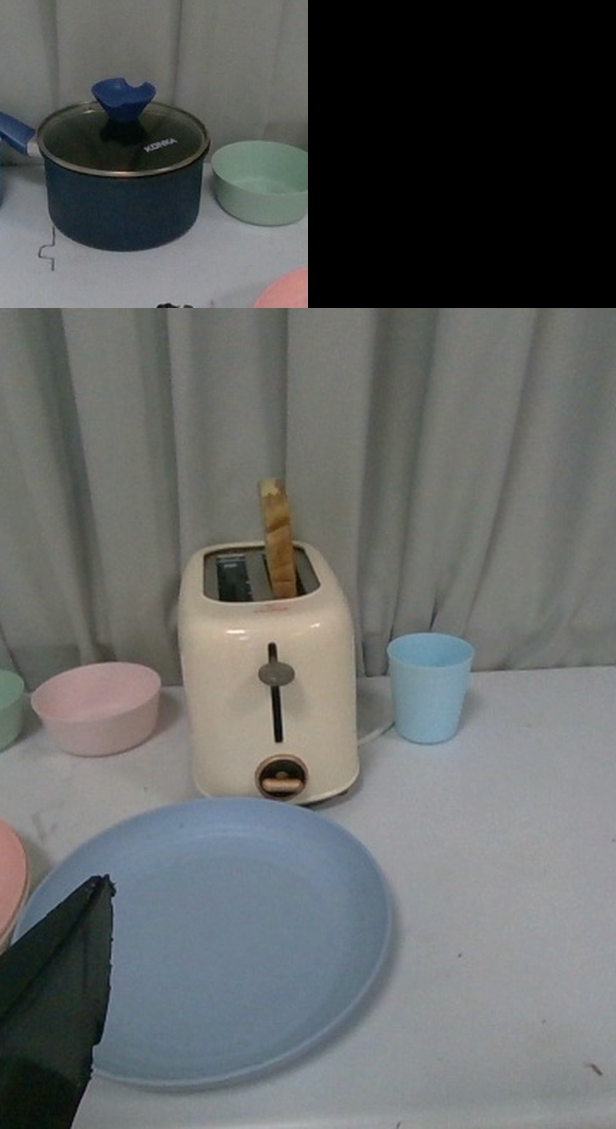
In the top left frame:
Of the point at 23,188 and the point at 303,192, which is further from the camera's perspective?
the point at 23,188

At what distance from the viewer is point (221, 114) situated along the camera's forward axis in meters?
0.662

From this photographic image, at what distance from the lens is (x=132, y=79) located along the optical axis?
629 mm

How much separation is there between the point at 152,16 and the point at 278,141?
0.726 ft

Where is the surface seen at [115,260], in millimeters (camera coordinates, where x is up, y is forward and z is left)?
(-102, 541, 37)

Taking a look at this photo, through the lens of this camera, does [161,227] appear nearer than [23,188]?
Yes

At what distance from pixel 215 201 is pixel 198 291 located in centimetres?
15.4

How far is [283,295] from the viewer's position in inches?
18.01

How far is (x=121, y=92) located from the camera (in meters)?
0.552

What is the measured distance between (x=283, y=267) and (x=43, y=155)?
24.8 cm

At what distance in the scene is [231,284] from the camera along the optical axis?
51.6cm

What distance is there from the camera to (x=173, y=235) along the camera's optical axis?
1.856 feet

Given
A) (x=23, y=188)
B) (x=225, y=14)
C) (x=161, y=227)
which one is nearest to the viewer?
(x=161, y=227)

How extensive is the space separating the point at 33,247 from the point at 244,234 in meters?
0.213

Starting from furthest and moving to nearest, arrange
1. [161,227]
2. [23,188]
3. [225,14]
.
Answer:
[23,188]
[225,14]
[161,227]

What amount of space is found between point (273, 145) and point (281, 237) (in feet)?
0.420

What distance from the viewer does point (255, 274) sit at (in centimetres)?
53.1

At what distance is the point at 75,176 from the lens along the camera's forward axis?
0.511 meters

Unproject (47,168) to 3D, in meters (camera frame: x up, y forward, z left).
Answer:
(-0.014, 0.543, 0.102)

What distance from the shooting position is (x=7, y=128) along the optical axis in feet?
1.947

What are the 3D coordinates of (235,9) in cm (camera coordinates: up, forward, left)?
(14.5, 59.3, -8.1)

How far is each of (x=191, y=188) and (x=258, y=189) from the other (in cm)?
13.9
